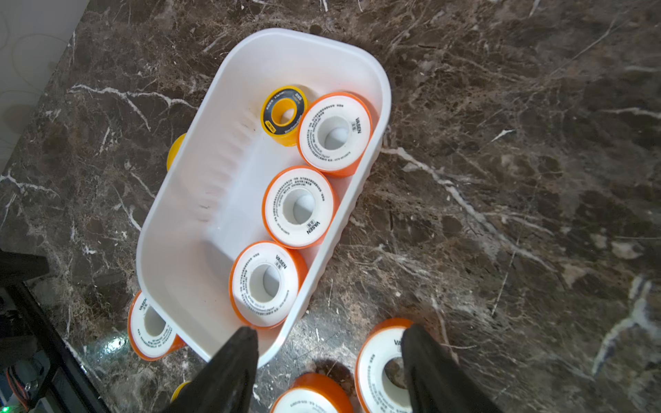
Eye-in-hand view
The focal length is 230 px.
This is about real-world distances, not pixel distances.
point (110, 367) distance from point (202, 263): 7.2 in.
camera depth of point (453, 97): 8.3 in.
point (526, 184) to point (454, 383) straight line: 7.3 in.
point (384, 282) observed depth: 8.1 in.
